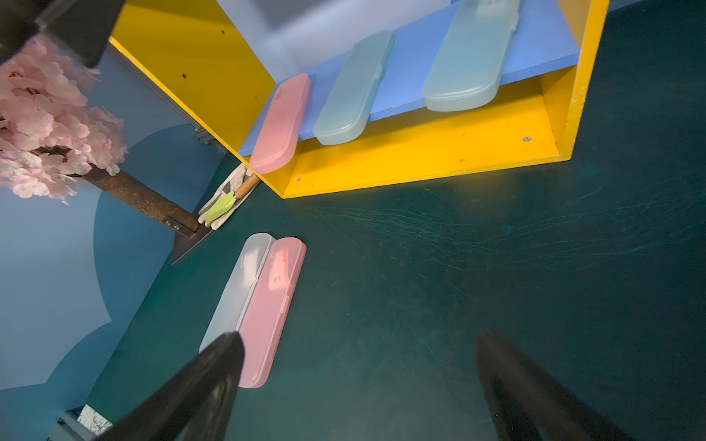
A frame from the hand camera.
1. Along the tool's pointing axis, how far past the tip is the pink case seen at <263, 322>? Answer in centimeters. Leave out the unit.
21.5
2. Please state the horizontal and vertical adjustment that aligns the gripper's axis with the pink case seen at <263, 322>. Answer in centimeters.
left 15.1, down 24.3
